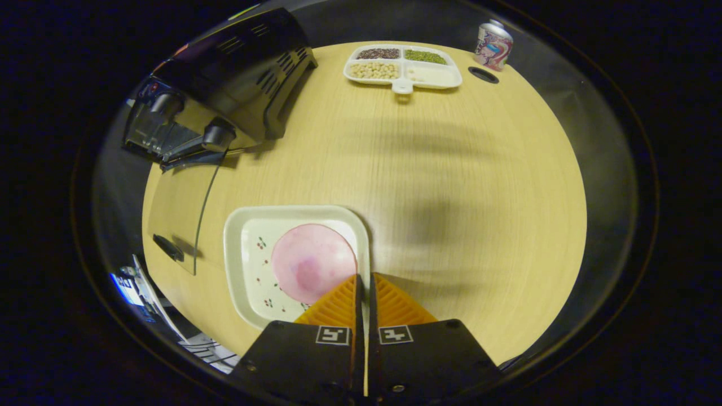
From the look of it, the cream square plate located at (248, 265) is 0.161 m from the camera.
The spot at (287, 277) sits 0.146 m from the camera.
A straight line from the spot at (299, 235) to the spot at (371, 189) would be 0.077 m long.
The range from the camera to the spot at (294, 233) is 0.152 m.
Relative to the camera, the spot at (318, 138) sits at a depth of 0.176 m.
Measured from the camera, the spot at (436, 234) is 0.142 m away.
